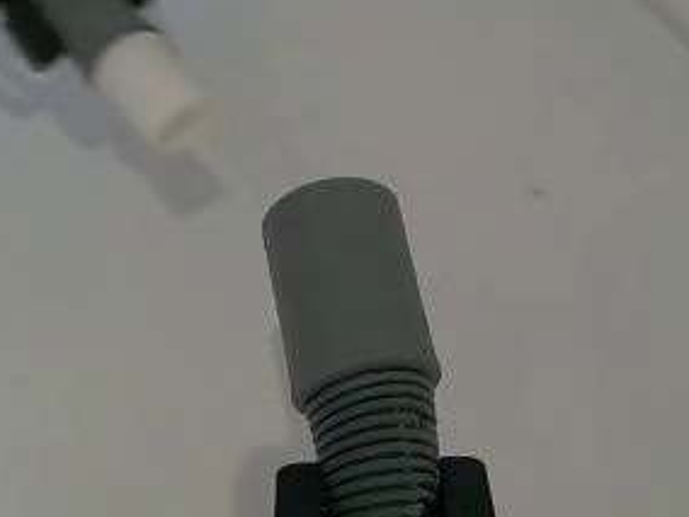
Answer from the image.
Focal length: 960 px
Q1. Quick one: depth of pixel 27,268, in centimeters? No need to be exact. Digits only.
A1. 29

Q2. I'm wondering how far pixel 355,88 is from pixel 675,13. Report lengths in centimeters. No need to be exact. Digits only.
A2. 22

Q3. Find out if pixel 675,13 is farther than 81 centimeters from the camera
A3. nope

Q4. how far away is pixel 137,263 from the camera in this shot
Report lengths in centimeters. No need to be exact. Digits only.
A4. 31

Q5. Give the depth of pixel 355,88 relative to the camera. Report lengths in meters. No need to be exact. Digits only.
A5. 0.40

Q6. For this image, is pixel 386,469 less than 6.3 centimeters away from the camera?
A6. nope

